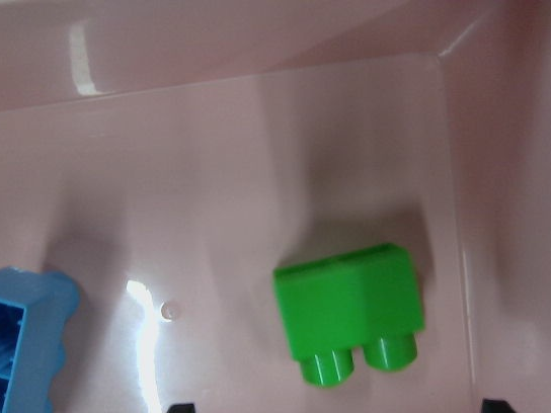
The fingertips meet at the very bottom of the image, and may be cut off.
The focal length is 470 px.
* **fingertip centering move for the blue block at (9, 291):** 0.14 m left / 0.03 m up
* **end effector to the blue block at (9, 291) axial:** 0.04 m
